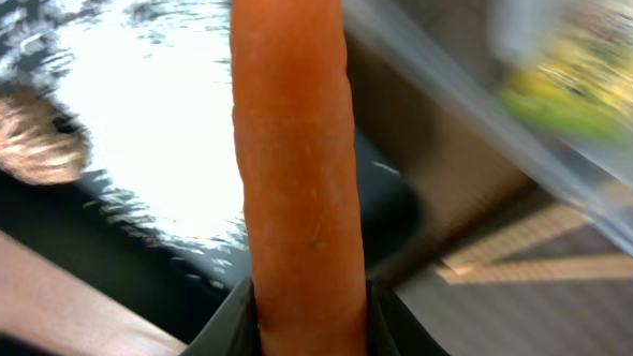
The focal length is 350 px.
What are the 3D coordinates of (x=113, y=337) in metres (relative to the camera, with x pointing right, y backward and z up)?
(-0.174, -0.297, -0.136)

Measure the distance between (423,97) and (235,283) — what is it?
187 mm

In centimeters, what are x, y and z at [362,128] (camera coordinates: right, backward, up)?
(2.7, -20.4, 2.9)

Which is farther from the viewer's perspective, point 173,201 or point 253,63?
point 173,201

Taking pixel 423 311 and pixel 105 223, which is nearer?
pixel 105 223

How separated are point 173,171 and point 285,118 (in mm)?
168

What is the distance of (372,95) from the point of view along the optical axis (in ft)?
0.639

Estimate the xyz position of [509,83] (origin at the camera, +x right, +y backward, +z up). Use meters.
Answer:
(0.105, -0.188, 0.052)

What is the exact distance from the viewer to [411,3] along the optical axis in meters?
0.171

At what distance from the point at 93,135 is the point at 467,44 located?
0.713ft

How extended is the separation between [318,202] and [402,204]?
162mm

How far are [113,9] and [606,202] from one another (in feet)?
0.970

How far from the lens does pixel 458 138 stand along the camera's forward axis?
0.676 ft

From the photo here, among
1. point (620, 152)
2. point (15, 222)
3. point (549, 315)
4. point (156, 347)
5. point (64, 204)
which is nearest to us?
point (620, 152)

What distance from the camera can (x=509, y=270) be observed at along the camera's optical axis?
0.247m

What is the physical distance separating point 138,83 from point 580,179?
0.846 ft

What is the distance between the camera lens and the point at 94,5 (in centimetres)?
17.2

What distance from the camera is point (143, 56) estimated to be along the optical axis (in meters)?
0.183

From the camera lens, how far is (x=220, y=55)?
182 millimetres

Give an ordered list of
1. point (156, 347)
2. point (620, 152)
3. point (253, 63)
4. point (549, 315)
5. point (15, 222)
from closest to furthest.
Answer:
point (253, 63), point (620, 152), point (15, 222), point (549, 315), point (156, 347)

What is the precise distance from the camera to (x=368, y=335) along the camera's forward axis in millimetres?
81

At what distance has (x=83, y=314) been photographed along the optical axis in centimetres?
28.4

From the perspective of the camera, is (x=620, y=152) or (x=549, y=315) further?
(x=549, y=315)
